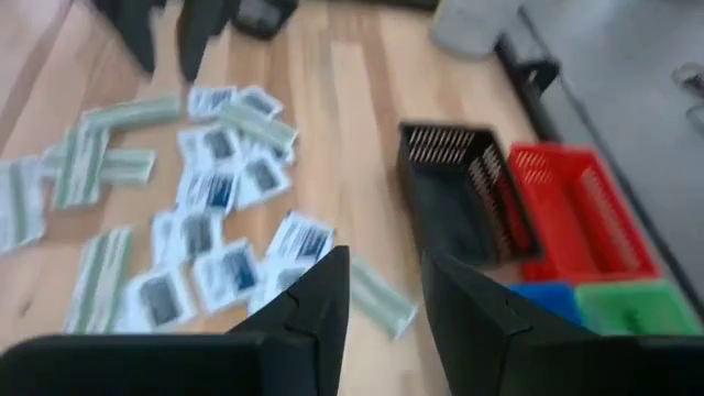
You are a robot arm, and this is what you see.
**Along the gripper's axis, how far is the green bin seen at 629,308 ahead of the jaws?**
about 19.3 cm

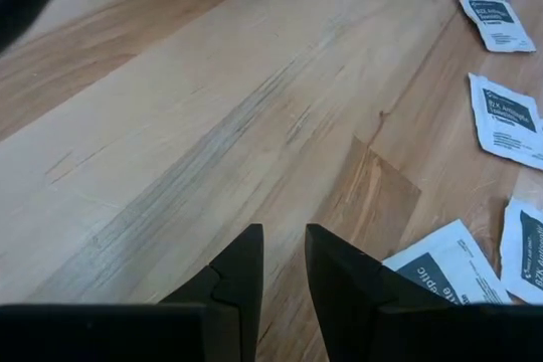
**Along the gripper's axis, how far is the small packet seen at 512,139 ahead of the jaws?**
about 8.4 cm

